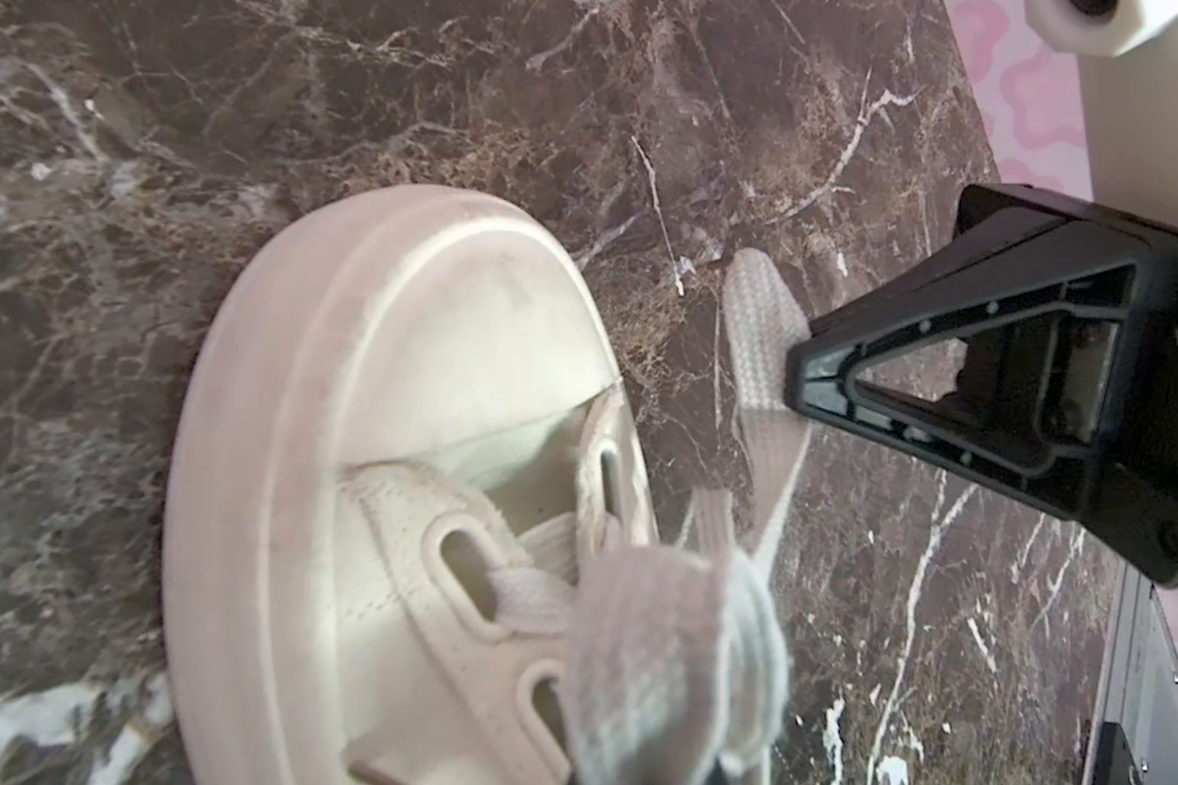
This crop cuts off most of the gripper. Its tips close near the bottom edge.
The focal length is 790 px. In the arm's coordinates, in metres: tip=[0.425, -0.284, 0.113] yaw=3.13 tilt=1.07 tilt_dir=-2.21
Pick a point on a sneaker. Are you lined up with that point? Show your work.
Sneaker: pixel (415, 541)
Going straight down, the gripper lands at: (367, 733)
Gap right in the picture: about 0.004 m
Gap up in the picture: about 0.029 m
Picture right, in the arm's axes = (cos(yaw), sin(yaw)) = (cos(3.13), sin(3.13)) = (-1.000, 0.012)
Picture up, in the arm's axes = (-sin(yaw), cos(yaw)) = (-0.012, -1.000)
Move = gap right * picture right + gap up * picture up = 0.004 * (-1.000, 0.012) + 0.029 * (-0.012, -1.000) = (-0.004, -0.029) m
Goal = tip + move = (0.425, -0.284) + (-0.004, -0.029) = (0.421, -0.313) m
Length of the move = sqrt((-0.004)^2 + (-0.029)^2) = 0.029 m
Lined up (within 0.02 m)? 0.029 >= 0.02, so no
